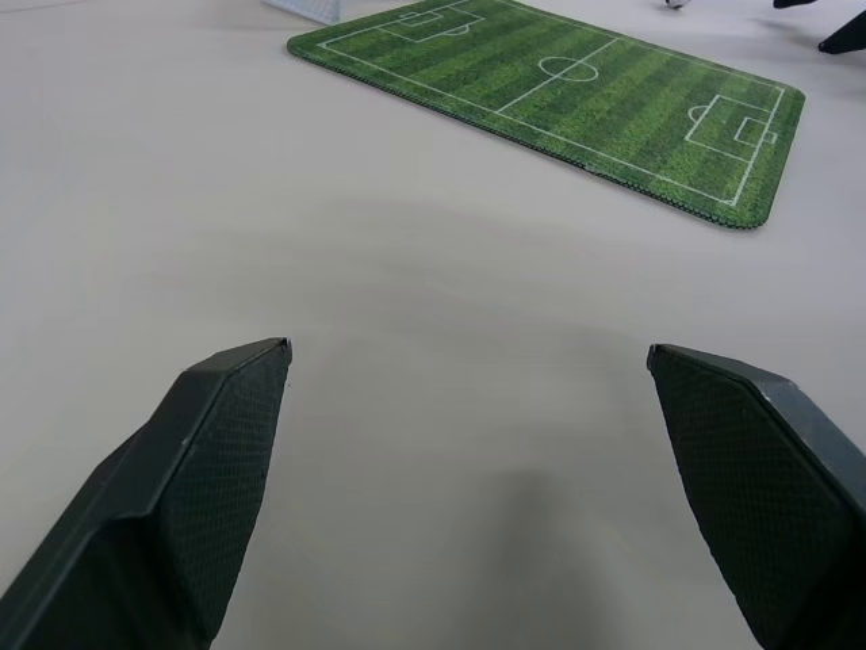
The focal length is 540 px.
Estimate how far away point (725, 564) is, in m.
0.075
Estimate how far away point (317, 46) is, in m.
0.265
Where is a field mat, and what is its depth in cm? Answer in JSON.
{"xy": [567, 98], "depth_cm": 26.0}
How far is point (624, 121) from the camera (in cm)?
24.8
